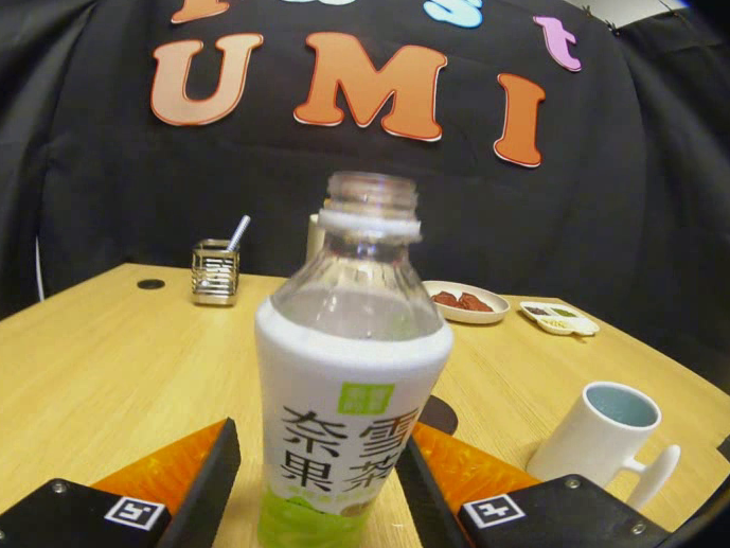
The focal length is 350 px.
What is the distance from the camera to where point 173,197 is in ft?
2.367

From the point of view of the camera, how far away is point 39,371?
23.5cm

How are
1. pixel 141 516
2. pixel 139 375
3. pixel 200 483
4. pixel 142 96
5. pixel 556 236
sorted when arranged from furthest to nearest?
pixel 556 236, pixel 142 96, pixel 139 375, pixel 200 483, pixel 141 516

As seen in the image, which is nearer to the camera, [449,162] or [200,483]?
[200,483]

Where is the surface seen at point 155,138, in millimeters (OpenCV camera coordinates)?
(-494, -388, 671)

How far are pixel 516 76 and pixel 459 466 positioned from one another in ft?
3.495

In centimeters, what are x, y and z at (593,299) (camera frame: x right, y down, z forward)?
(80.4, 9.2, 101.5)

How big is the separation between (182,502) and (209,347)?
351mm

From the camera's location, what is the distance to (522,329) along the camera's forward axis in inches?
22.15

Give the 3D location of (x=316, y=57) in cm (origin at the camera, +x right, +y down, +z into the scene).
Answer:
(-9.3, -59.2, 66.9)

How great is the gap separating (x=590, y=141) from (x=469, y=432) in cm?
108.5

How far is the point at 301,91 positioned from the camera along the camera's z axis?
688 millimetres

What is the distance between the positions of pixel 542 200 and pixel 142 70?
115.1 cm

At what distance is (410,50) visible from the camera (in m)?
0.696

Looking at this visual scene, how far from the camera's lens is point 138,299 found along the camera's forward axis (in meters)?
0.489

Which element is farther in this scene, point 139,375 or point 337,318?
point 139,375

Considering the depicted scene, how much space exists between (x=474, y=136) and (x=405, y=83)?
0.744 feet

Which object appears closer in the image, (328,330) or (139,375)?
(328,330)

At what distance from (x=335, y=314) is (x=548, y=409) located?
0.365 meters

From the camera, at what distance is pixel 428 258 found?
2.772 feet

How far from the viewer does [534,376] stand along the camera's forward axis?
1.323ft

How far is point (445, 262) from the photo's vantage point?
33.78 inches

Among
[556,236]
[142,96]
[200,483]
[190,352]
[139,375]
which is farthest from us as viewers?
[556,236]
